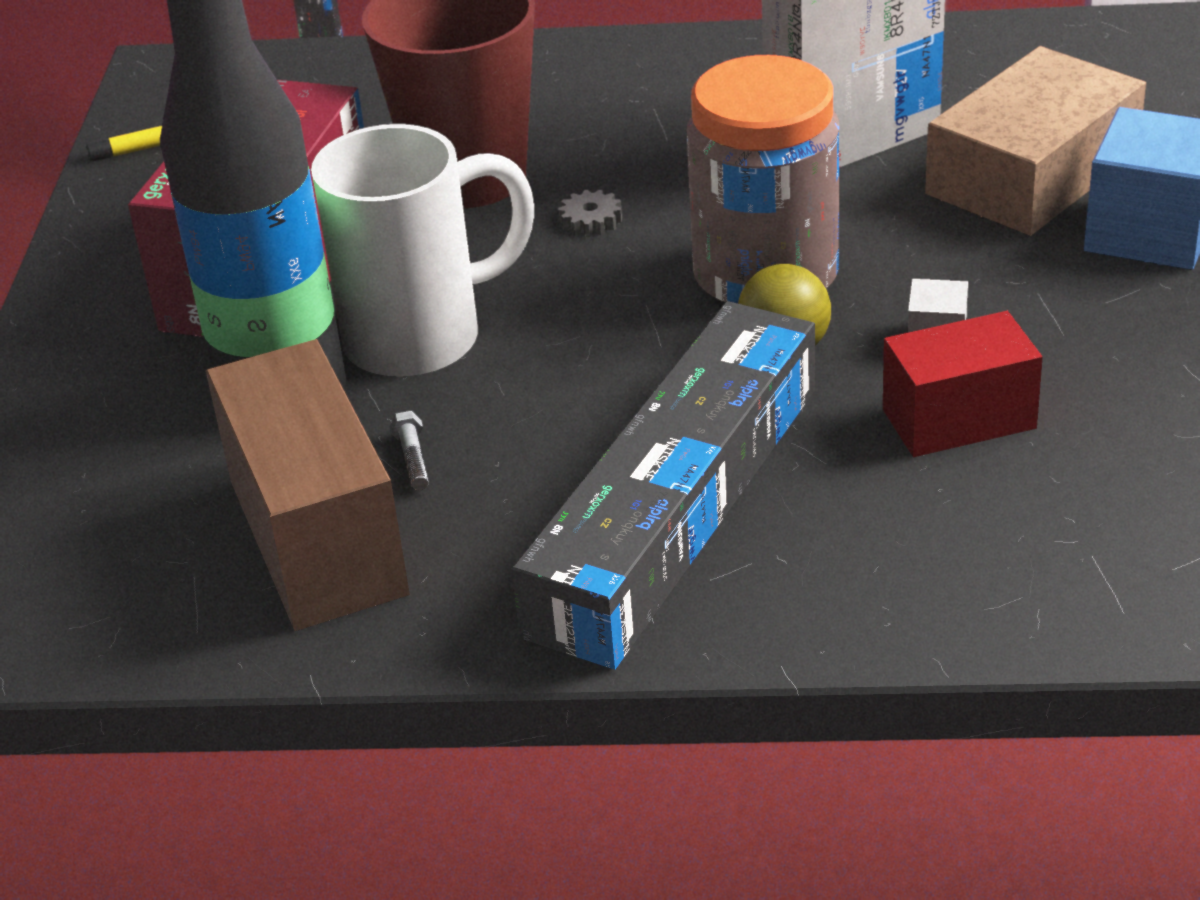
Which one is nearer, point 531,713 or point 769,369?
point 531,713

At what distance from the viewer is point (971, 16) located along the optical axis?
1.23 meters

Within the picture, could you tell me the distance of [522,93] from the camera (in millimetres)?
1078

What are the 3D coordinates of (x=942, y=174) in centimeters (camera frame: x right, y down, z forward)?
(17.1, -13.8, 107.1)

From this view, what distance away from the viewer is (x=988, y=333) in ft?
3.04

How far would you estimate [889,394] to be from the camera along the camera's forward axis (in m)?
0.94

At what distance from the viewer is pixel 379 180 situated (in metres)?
1.00

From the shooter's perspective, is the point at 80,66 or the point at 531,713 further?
the point at 80,66

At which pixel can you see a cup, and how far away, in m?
(458, 80), 1.047 m

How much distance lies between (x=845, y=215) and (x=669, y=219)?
89 mm

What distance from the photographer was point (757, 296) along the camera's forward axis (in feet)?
3.16

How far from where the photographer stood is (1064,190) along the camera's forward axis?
1.06m

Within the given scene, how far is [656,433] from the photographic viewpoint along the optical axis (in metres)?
0.89

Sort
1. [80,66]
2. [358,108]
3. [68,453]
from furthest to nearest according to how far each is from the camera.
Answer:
1. [80,66]
2. [358,108]
3. [68,453]

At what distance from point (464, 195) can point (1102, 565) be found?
1.314 ft

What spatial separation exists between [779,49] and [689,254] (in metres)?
0.12

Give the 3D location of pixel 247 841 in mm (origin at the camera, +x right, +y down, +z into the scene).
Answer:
(-313, 348, 1902)

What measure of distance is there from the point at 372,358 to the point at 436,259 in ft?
0.20
